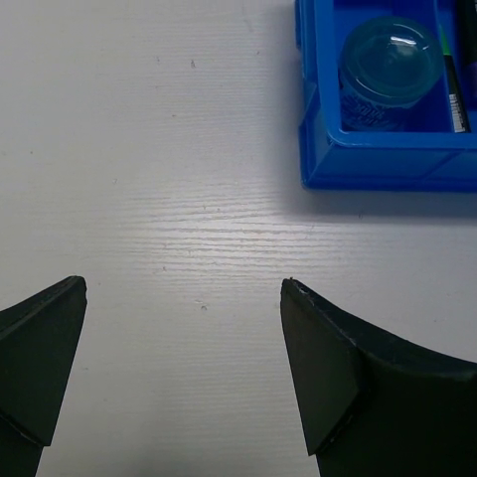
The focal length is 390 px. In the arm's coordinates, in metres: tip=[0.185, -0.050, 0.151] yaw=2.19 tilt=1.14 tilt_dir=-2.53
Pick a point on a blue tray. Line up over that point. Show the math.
Blue tray: pixel (424, 158)
Where the gripper would land: (187, 314)
Error right in the picture ≈ 0.153 m
Error up in the picture ≈ 0.096 m
Picture right, in the arm's axes = (cos(yaw), sin(yaw)) = (cos(2.19), sin(2.19)) = (-0.580, 0.814)
Picture up, in the arm's axes = (-sin(yaw), cos(yaw)) = (-0.814, -0.580)
Move = error right * picture right + error up * picture up = 0.153 * (-0.580, 0.814) + 0.096 * (-0.814, -0.580) = (-0.167, 0.069) m
Goal = tip + move = (0.185, -0.050) + (-0.167, 0.069) = (0.018, 0.019) m
Distance to move = sqrt((-0.167)^2 + 0.069^2) = 0.181 m
Lined up before moving (within 0.02 m)? 0.181 >= 0.02, so no
